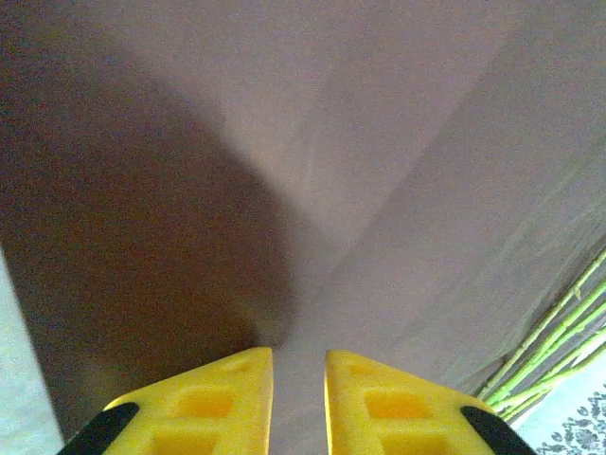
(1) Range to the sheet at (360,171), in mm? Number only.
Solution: 80
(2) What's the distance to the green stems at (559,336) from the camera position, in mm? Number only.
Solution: 274
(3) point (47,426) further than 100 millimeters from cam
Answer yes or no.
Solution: no
